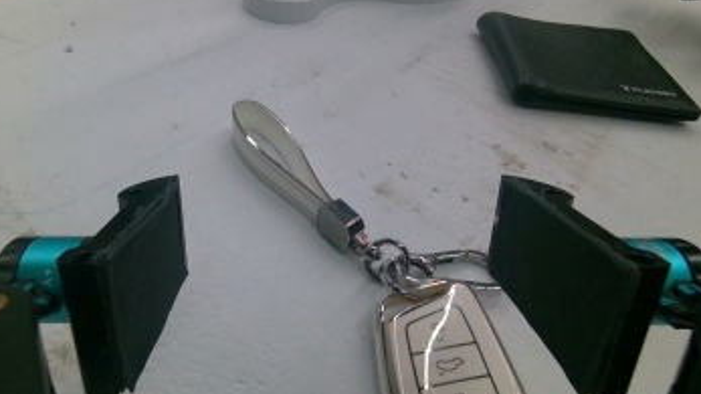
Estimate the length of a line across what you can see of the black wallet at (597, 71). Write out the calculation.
Actual size ≈ 11.4 cm
Opposite edges: (491, 56), (675, 82)
Size in the image = √((675 − 491)² + (82 − 56)²) = 186 px
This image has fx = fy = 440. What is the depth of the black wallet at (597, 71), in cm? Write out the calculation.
Depth = focal length × actual size / size in the image = 440 × 11.4 / 186 = 27.0 cm
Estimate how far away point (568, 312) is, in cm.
7.8
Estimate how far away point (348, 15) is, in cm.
33.0
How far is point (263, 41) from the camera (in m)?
0.291
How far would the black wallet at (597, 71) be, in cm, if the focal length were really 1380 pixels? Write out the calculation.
Depth = focal length × actual size / size in the image = 1380 × 11.4 / 186 = 84.6 cm
